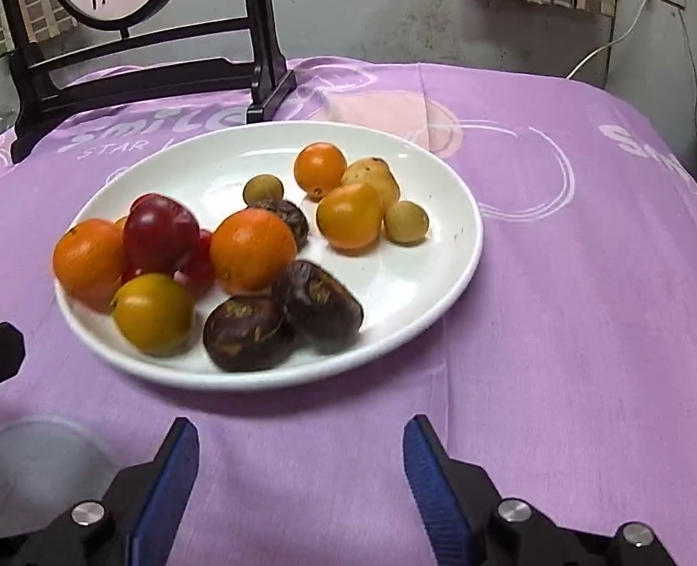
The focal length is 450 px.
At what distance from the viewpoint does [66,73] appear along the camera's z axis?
1027 millimetres

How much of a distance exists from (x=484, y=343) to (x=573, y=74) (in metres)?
0.98

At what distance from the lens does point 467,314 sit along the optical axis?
227 mm

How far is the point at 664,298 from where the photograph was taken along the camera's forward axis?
0.23m

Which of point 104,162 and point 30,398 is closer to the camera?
point 30,398

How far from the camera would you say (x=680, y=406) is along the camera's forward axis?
0.17 metres

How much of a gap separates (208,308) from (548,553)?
0.20 m

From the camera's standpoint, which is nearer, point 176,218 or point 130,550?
point 130,550

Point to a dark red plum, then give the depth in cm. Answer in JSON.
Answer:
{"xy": [160, 236], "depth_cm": 19.6}

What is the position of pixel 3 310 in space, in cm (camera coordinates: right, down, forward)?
(-23.6, 1.5, 23.9)

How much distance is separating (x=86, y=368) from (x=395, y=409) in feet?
0.54

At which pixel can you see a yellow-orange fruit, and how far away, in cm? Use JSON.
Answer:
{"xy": [152, 313], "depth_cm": 18.5}

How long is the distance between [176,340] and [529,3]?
105.6 centimetres

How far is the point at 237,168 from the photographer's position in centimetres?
33.5

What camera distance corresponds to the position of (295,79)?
50.7 cm

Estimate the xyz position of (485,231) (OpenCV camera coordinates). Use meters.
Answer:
(0.088, -0.034, 0.274)

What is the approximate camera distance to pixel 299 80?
1.659 ft

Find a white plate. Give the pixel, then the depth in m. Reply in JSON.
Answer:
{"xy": [454, 247], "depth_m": 0.248}

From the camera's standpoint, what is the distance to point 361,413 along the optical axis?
190 mm

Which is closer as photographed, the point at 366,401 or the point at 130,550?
the point at 130,550
